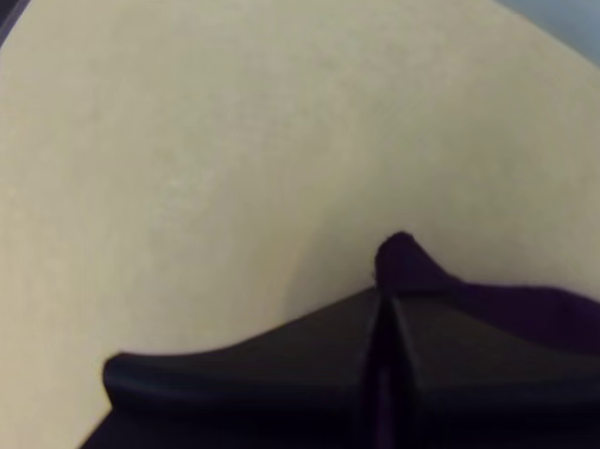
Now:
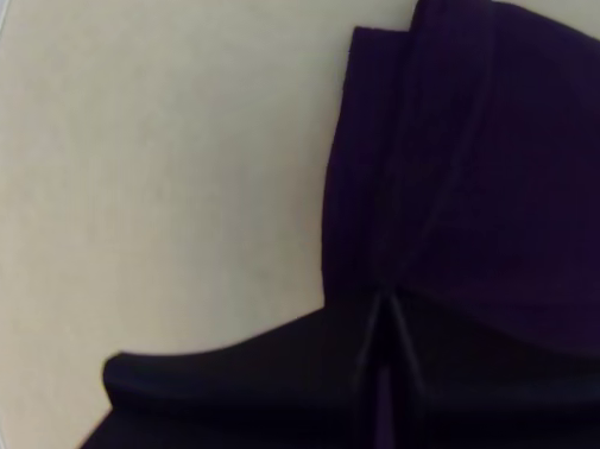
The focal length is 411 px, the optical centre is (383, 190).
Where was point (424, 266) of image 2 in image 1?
out of view
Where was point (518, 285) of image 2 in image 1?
out of view
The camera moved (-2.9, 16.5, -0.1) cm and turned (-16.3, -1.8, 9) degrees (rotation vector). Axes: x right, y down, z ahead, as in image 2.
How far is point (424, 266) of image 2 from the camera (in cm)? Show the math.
Same point in image 1: out of view, so can't triangulate
Depth by eye ≈ 16.9 cm
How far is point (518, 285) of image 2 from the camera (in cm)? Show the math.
Same point in image 1: out of view, so can't triangulate
Depth by eye ≈ 18.3 cm
